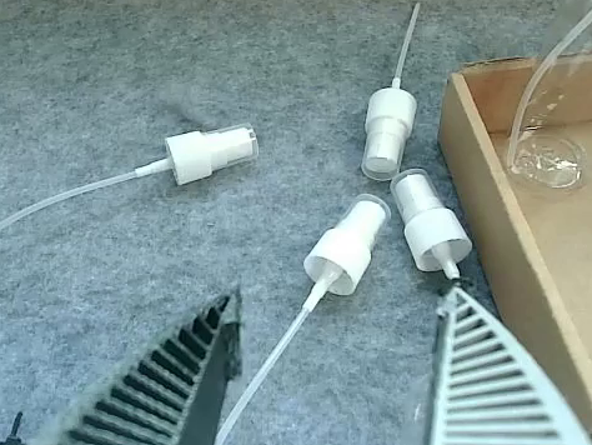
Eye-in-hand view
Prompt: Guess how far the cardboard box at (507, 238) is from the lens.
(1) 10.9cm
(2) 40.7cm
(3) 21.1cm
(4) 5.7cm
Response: (3) 21.1cm

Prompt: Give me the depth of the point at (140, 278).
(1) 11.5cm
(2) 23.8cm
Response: (2) 23.8cm

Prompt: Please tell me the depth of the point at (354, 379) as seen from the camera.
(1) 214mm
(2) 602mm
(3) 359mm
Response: (1) 214mm

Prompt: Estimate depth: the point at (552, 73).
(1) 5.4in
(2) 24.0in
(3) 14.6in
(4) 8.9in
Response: (4) 8.9in

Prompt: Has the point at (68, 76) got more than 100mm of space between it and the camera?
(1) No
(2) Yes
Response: (2) Yes

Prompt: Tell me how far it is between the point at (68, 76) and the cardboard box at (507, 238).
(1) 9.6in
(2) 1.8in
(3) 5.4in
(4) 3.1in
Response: (1) 9.6in

